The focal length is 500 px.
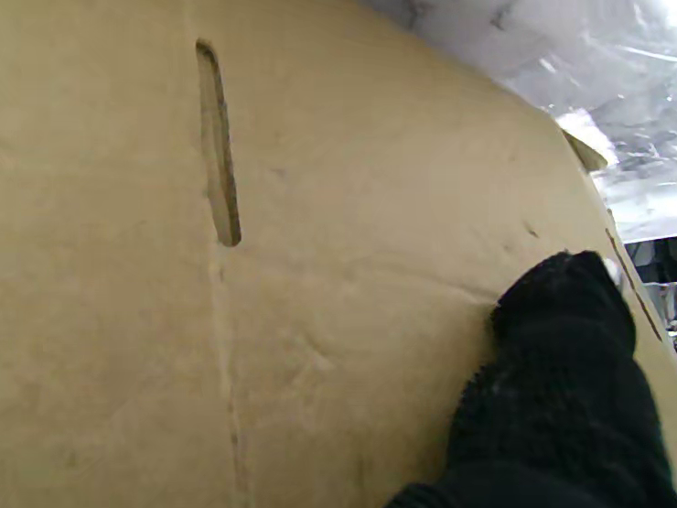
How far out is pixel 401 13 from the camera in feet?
0.58

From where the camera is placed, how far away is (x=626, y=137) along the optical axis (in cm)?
32.8

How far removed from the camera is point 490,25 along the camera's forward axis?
191 mm

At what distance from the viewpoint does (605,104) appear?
27.5cm

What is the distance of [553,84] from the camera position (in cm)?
24.6

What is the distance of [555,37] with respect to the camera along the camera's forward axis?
0.20m

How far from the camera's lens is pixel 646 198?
1.659 feet

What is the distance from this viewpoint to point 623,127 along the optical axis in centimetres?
31.2

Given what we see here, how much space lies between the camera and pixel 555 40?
20.8 centimetres

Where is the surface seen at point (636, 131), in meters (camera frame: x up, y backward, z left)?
(0.071, -0.318, -0.172)
